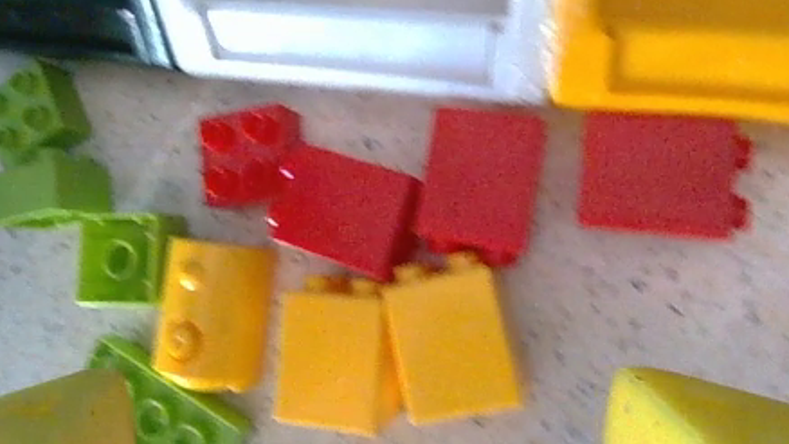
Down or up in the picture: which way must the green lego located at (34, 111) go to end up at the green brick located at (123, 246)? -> down
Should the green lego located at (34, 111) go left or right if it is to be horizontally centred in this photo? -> right
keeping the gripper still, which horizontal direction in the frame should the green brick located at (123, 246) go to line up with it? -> right
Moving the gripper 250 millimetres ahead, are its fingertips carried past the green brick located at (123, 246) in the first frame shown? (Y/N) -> Y
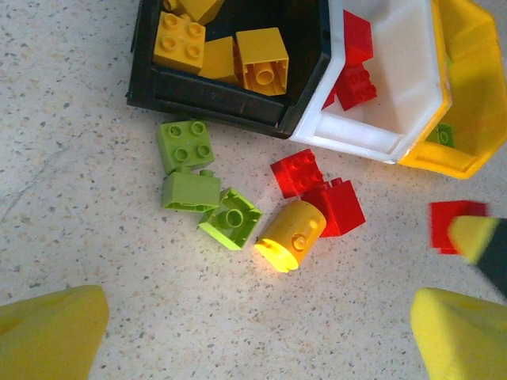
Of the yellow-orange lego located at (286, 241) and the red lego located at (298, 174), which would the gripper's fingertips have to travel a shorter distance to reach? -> yellow-orange lego
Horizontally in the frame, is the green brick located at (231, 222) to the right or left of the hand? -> left
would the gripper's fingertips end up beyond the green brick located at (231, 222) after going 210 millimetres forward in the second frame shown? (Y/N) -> Y
